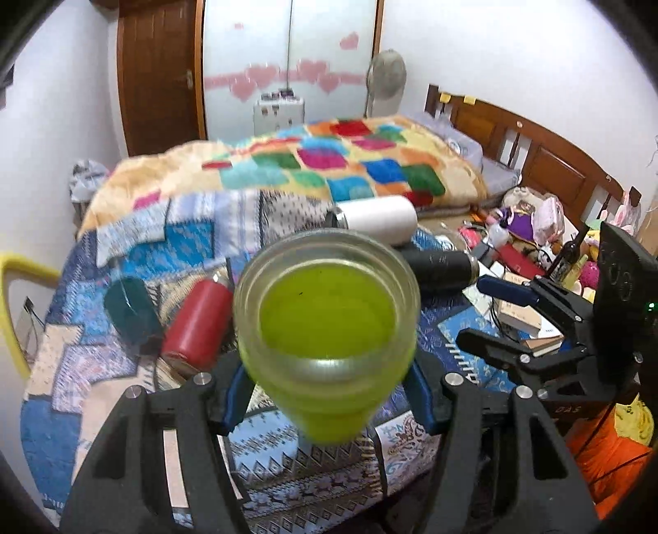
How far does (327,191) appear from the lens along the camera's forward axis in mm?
675

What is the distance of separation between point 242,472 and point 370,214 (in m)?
0.36

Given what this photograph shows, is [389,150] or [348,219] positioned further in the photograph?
[389,150]

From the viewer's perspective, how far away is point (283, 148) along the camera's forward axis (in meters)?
0.79

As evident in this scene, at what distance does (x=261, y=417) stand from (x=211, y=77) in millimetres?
2156

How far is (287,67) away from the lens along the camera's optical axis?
61.25 inches

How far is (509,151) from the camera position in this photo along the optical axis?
1014 mm

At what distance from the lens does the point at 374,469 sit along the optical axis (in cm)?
18.6

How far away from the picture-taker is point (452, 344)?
284mm

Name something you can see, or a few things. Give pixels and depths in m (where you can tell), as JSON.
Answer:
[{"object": "lime-green cup", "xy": [326, 328]}, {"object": "dark teal cup", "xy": [131, 308], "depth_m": 0.229}]

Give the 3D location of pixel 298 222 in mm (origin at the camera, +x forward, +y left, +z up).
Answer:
(609, 75, 103)

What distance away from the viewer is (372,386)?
0.07 metres

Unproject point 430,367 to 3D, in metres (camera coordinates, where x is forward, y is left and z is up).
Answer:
(0.084, -0.038, -0.039)

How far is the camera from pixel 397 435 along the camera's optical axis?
0.660 feet

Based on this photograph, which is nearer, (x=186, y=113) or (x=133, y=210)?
(x=133, y=210)

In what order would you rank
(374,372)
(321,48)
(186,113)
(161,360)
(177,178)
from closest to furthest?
1. (374,372)
2. (161,360)
3. (177,178)
4. (321,48)
5. (186,113)

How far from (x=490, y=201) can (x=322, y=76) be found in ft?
5.55

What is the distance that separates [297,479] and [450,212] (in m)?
0.97
